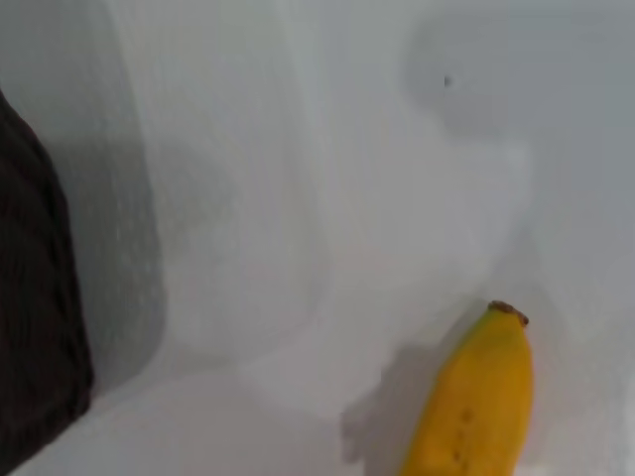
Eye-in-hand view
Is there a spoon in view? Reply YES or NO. NO.
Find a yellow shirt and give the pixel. I'd need a view that shows the yellow shirt, and this one doesn't.
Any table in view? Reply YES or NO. YES.
